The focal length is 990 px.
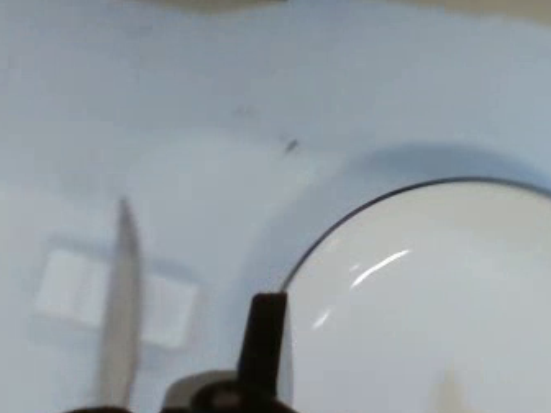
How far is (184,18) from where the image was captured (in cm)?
48.8

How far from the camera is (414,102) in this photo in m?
0.461

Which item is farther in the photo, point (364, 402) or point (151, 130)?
point (151, 130)

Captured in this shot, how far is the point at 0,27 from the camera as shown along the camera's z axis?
50.7 centimetres

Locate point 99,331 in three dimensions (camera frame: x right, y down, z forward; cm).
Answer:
(-8.2, 5.8, 47.1)

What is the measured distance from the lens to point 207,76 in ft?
1.583

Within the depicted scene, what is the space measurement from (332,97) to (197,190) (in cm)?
7.8

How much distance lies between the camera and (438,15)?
46.3cm

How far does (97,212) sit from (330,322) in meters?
0.126

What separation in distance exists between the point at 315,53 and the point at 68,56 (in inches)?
4.92

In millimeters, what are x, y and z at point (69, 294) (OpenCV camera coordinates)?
(-95, 41, 472)

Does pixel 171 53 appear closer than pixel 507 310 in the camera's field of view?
No

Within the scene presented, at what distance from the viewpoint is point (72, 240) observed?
48.4cm

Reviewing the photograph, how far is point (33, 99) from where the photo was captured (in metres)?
0.499

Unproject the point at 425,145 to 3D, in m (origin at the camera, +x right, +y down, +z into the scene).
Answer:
(0.070, -0.029, 0.457)

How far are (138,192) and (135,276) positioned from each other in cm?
4.0

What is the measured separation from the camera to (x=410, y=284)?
444 millimetres

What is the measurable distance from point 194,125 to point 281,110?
4.3cm

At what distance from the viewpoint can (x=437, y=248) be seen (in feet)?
1.444

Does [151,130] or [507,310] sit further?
[151,130]

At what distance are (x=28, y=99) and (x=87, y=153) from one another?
0.139ft
